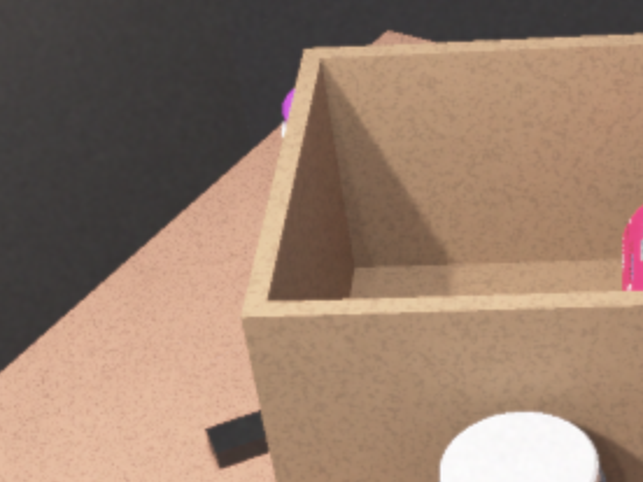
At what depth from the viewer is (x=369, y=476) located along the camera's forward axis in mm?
1047

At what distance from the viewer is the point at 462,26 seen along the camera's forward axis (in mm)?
2733

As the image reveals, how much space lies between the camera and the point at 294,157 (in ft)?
3.593

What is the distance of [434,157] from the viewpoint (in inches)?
47.75

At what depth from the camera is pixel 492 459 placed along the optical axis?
38.12 inches

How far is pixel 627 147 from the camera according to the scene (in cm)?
119.0

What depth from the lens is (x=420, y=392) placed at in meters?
1.004

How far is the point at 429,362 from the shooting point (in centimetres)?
98.9

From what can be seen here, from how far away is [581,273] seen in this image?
1239mm
